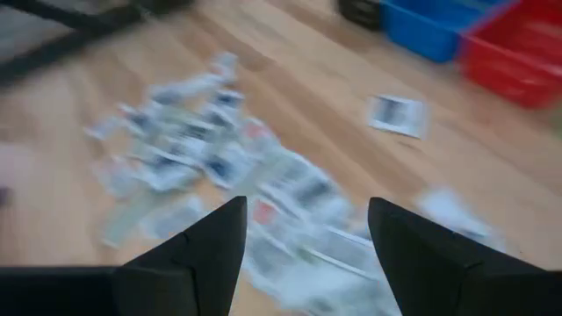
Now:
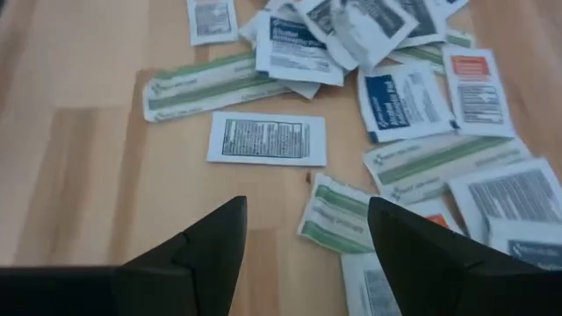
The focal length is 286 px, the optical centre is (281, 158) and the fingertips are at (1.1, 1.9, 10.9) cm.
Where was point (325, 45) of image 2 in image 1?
[179, 161]
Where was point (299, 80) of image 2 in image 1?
[176, 182]
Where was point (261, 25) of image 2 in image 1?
[145, 169]
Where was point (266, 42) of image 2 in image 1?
[152, 176]
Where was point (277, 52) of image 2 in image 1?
[159, 177]
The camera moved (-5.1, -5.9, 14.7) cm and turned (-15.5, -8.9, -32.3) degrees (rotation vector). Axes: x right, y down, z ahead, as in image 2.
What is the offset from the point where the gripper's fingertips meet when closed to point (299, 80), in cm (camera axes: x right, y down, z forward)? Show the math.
Match in image 1: (176, 182)
Lens distortion: small
Corrected for the turn = (176, 182) rotated by (15.5, 8.9, 32.3) degrees = (244, 60)
Parallax in x = 244 - 299 = -55 px
Pixels from centre = 244 - 281 = -37 px
Depth = (focal length * move right - pixels from centre * move ahead) / parallax = (286 * (-5.1) - (-37) * 14.7) / (-55) = (-1458.6 - (-543.9)) / (-55) = -914.7 / (-55) = 16.6 cm
Right of the camera = (x - centre x) * depth / focal length = (299 - 281) * 16.6 / 286 = 1.0 cm
Down from the camera = (y - centre y) * depth / focal length = (80 - 158) * 16.6 / 286 = -4.5 cm
Offset = (right, down, depth) - fingertips = (1.0, -4.5, 16.6) - (1.1, 1.9, 10.9) = (-0.1, -6.4, 5.7) cm
Is that point where the fingertips would close? no
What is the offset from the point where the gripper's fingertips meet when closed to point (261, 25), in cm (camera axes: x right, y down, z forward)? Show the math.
Match in image 1: (145, 169)
Lens distortion: small
Corrected for the turn = (145, 169) rotated by (15.5, 8.9, 32.3) degrees = (224, 32)
Parallax in x = 224 - 261 = -37 px
Pixels from centre = 224 - 281 = -57 px
Depth = (focal length * move right - pixels from centre * move ahead) / parallax = (286 * (-5.1) - (-57) * 14.7) / (-37) = (-1458.6 - (-837.9)) / (-37) = -620.7 / (-37) = 16.8 cm
Right of the camera = (x - centre x) * depth / focal length = (261 - 281) * 16.8 / 286 = -1.2 cm
Down from the camera = (y - centre y) * depth / focal length = (25 - 158) * 16.8 / 286 = -7.8 cm
Offset = (right, down, depth) - fingertips = (-1.2, -7.8, 16.8) - (1.1, 1.9, 10.9) = (-2.3, -9.7, 5.9) cm
Is that point where the fingertips would close? no
